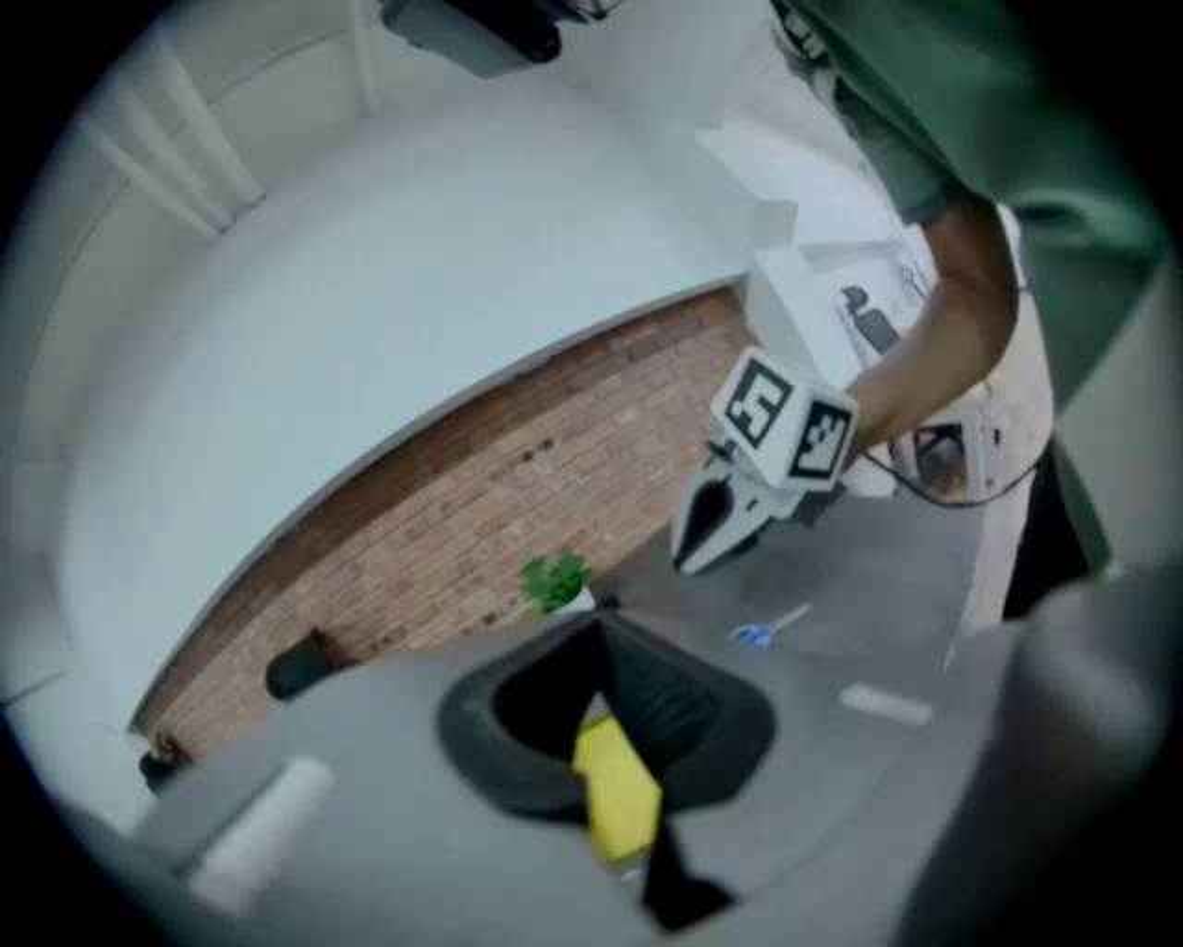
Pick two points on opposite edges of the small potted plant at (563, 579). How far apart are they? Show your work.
Physical span ≈ 16.0 cm
Opposite edges: (521, 588), (588, 575)
Span in pixels = √((588 - 521)² + (588 - 575)²) = 68 px
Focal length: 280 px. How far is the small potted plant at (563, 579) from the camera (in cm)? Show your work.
Depth = focal length × physical span / span in pixels = 280 × 16.0 / 68 = 65.9 cm
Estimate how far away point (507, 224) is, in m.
0.654
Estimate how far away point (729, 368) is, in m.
1.018
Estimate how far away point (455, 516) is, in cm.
76.3
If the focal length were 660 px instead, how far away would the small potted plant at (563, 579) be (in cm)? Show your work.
Depth = focal length × physical span / span in pixels = 660 × 16.0 / 68 = 155.3 cm
